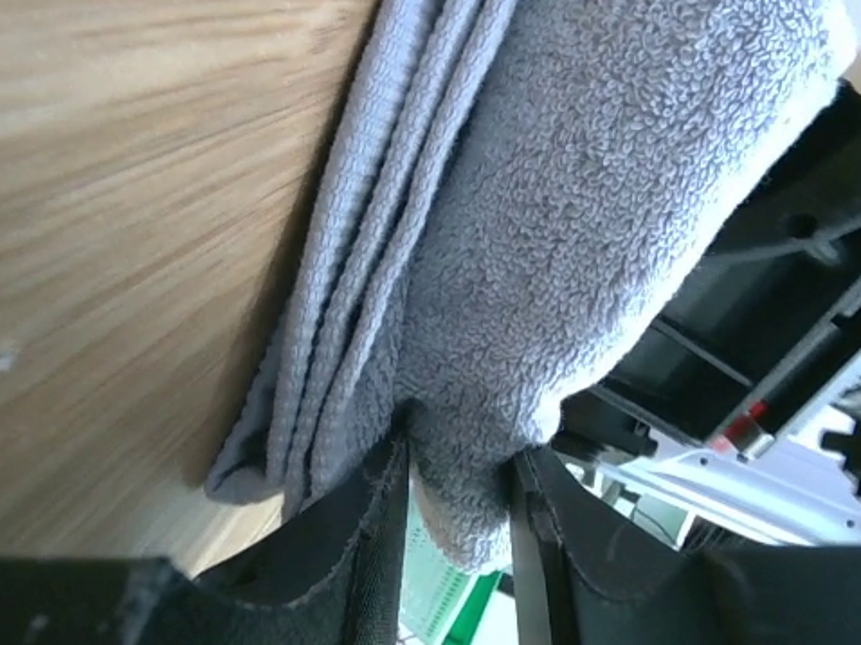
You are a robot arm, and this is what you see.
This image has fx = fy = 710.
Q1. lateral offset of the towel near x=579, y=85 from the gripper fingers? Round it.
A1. For the towel near x=579, y=85: 2 cm right.

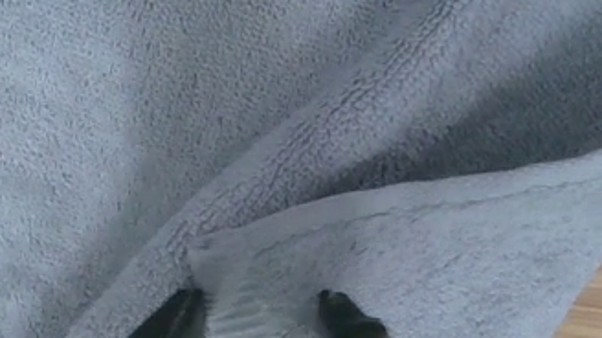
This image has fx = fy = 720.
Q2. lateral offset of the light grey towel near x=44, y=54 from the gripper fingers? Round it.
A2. For the light grey towel near x=44, y=54: 5 cm left.

